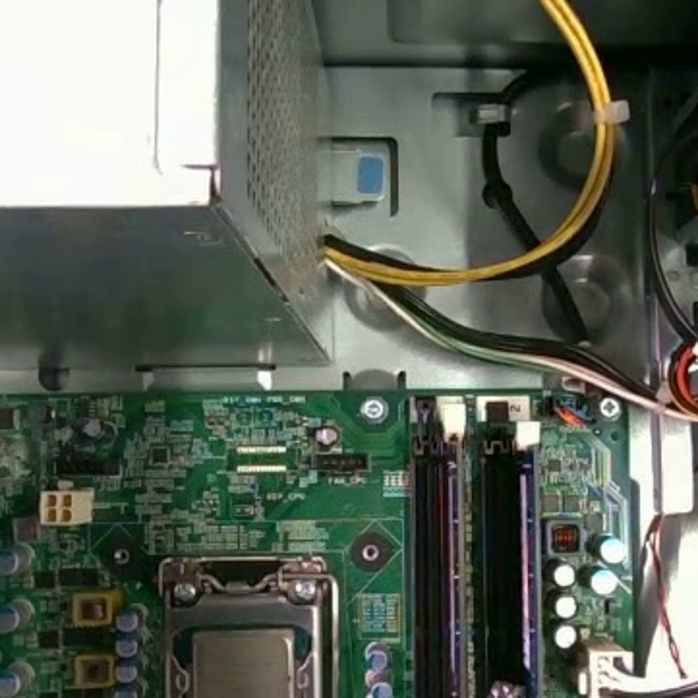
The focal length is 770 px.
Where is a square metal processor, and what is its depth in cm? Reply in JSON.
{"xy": [242, 668], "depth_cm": 22.5}
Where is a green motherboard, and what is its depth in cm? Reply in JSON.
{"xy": [134, 613], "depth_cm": 22.3}
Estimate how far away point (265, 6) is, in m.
0.132
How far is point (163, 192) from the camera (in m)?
0.094
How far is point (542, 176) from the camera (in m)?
0.252
